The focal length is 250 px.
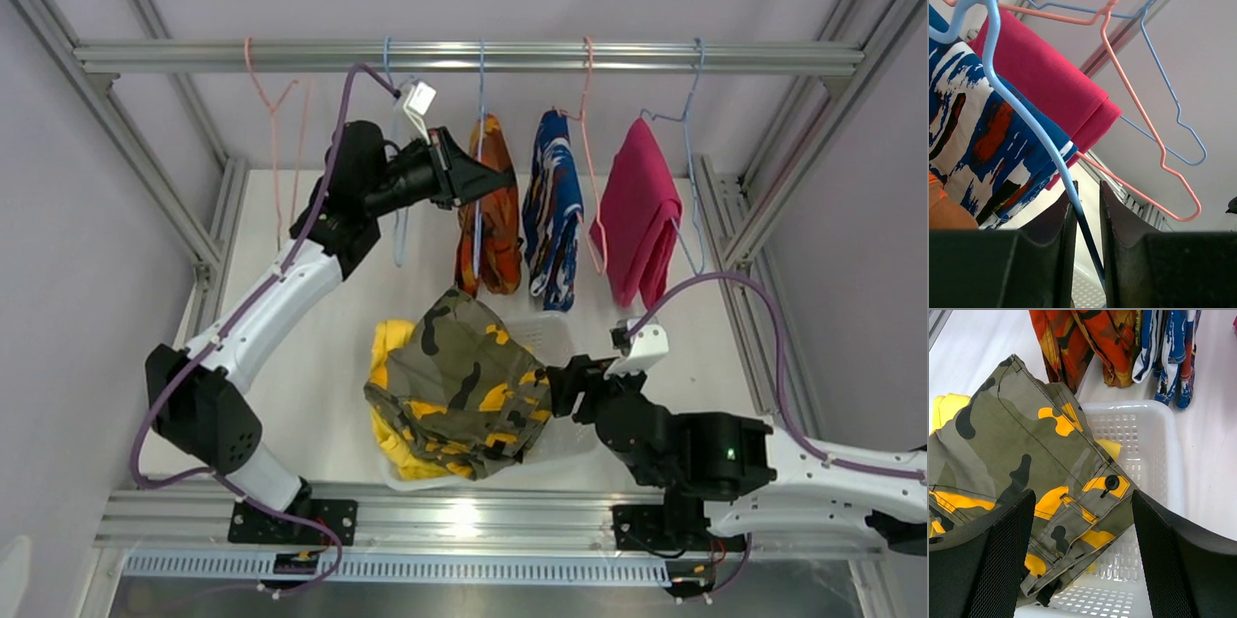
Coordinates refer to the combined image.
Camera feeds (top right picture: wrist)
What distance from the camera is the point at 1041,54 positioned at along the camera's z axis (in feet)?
1.246

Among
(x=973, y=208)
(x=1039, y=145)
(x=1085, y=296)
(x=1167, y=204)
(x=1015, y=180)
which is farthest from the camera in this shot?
(x=1167, y=204)

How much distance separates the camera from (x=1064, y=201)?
112 mm

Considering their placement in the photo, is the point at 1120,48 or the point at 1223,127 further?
the point at 1223,127

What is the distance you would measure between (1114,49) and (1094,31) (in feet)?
0.495

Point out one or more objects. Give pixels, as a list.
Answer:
- blue hanger [1031, 124]

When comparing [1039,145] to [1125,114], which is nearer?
[1039,145]

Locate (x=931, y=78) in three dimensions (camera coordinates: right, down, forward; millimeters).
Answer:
(-165, -82, 278)

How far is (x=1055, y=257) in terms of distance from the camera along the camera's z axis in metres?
0.052

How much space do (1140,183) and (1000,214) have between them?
566 mm

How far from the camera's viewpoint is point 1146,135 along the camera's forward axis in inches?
28.84

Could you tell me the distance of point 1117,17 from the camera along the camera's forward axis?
505 millimetres

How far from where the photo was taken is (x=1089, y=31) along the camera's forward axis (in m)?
0.660

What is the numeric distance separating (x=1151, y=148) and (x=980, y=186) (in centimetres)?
54.0

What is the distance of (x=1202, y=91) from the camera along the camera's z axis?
60.8 centimetres

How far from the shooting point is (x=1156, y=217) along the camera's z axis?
0.824 meters

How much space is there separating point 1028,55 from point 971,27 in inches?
16.13

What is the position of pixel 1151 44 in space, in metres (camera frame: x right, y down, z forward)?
(0.169, -0.268, 0.607)
